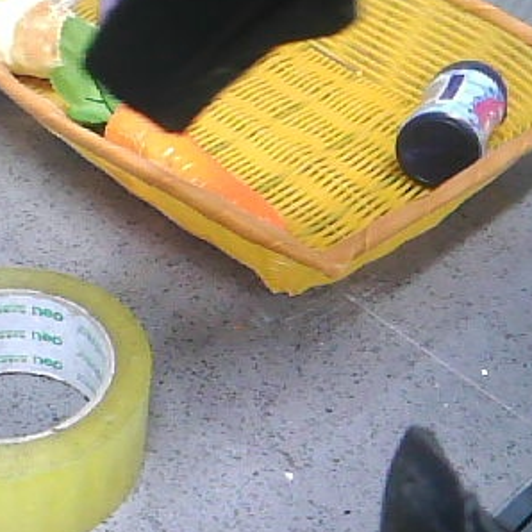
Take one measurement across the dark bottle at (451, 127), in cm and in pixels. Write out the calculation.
True size ~ 8.2 cm
Endpoints: (414, 181), (492, 69)
Size in pixels = sqrt((492 - 414)**2 + (181 - 69)**2) = 136 px
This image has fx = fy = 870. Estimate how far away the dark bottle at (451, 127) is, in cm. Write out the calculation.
Distance from the camera = focal length * true size / size in pixels = 870 * 8.2 / 136 = 52.5 cm
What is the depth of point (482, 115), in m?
0.49
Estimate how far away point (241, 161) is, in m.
0.52
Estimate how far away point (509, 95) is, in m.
0.55
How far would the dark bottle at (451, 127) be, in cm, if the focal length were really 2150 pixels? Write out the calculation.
Distance from the camera = focal length * true size / size in pixels = 2150 * 8.2 / 136 = 129.6 cm
